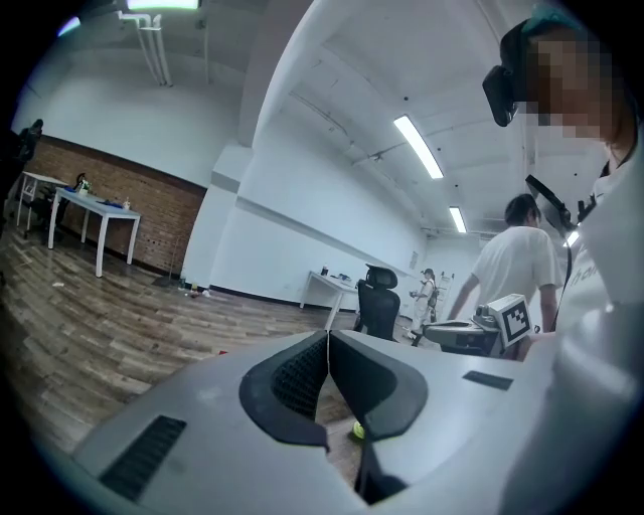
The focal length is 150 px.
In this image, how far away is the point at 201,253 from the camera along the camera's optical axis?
1.723 meters

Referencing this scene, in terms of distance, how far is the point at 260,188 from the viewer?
2.039m

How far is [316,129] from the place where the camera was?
2.208 meters

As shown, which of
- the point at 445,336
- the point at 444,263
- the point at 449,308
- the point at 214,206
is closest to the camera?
the point at 445,336

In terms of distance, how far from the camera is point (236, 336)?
1306mm

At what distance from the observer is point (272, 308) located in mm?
2303

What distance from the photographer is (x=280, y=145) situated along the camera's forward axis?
2033 mm

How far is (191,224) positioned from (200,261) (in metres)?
0.558

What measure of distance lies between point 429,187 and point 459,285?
3066 millimetres

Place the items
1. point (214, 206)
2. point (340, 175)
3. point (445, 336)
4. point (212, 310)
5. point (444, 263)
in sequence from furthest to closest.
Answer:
point (444, 263) → point (340, 175) → point (214, 206) → point (212, 310) → point (445, 336)

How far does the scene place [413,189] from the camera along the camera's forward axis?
123.89 inches

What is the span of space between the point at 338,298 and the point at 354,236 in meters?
1.518

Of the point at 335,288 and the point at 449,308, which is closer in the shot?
the point at 335,288

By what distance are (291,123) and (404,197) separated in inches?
115.22

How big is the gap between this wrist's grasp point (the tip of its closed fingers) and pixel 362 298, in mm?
1273

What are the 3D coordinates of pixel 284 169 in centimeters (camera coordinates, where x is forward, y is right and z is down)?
(215.6, -64.1, -138.1)

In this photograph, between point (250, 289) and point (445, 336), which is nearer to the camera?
point (445, 336)

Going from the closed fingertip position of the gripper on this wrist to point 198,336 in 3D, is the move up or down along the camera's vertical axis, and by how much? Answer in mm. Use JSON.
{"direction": "down", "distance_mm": 653}

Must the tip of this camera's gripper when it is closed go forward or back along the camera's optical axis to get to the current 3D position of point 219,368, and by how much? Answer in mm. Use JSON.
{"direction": "back", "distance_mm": 57}

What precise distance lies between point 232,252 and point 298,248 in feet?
3.526

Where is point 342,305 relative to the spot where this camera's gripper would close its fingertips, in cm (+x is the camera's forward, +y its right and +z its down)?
(332.1, 39.9, 106.8)

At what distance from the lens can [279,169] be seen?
211.7 centimetres

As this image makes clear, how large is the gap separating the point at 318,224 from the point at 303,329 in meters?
1.720

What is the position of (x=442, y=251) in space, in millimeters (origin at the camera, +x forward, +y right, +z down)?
(4365, 3917, -174)

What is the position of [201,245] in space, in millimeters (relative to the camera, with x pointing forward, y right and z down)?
(1710, -1650, -151)

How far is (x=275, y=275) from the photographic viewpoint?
2.502m

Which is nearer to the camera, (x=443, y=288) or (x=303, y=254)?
(x=303, y=254)
